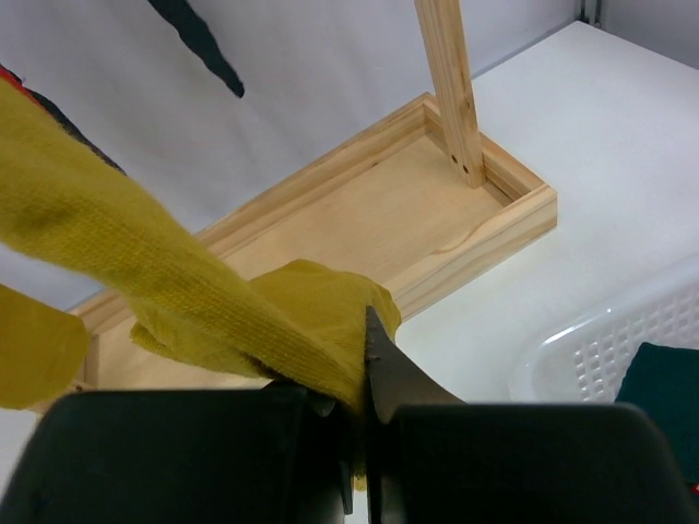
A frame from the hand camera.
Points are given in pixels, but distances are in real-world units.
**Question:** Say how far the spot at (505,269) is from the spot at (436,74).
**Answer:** about 7.7 inches

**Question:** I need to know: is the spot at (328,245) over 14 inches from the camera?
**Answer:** yep

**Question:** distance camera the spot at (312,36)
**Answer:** about 20.6 inches

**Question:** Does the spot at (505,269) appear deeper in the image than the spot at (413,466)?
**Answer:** yep

